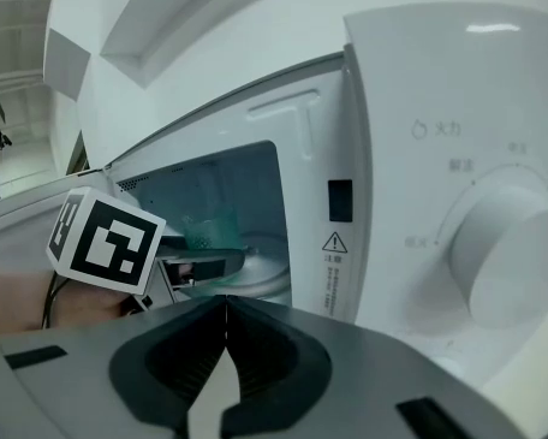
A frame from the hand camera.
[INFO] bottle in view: false
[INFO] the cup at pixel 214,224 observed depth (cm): 21
